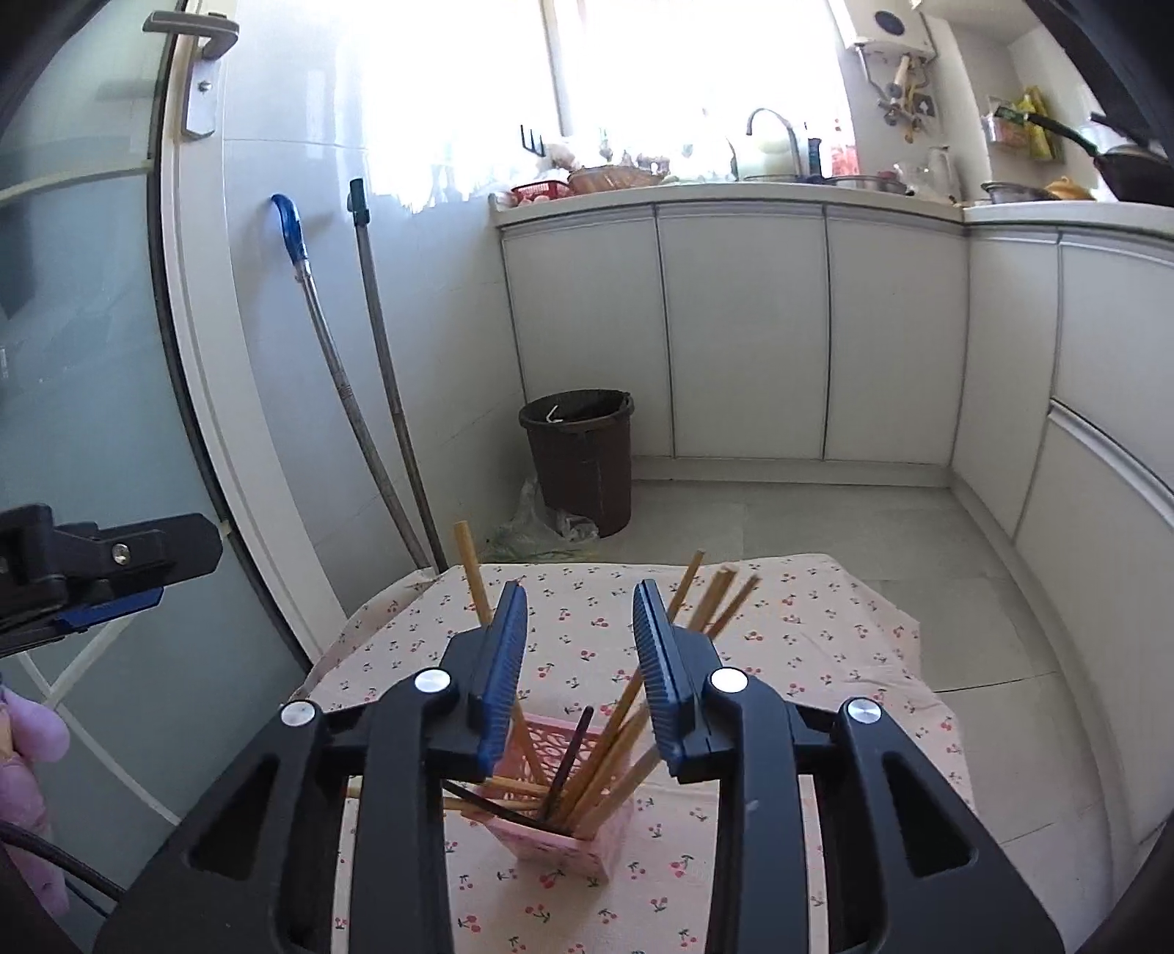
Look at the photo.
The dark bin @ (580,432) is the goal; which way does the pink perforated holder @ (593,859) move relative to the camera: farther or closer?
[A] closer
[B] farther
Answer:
[B] farther
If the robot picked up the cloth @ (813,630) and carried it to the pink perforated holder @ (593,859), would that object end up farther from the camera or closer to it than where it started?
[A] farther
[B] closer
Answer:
[B] closer
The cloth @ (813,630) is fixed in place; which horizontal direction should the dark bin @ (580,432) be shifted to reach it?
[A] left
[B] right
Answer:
[B] right
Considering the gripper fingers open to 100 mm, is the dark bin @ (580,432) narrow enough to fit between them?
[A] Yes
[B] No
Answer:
[B] No
